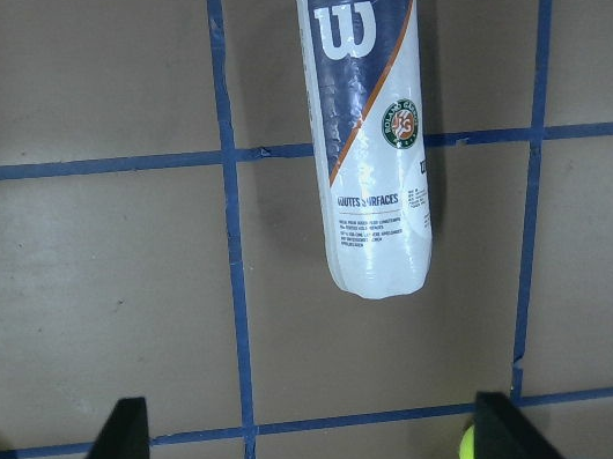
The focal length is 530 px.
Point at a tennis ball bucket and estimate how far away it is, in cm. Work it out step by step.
Pixel: (369, 133)
Edge pixels: (313, 138), (421, 126)
Size in the image = √((421 - 313)² + (138 - 126)²) = 109 px
Physical size ≈ 6.9 cm
Distance from the camera = focal length · physical size / size in the image = 530 · 6.9 / 109 = 33.6 cm
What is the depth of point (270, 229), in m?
0.416
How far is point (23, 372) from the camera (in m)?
0.430
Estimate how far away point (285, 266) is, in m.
0.425
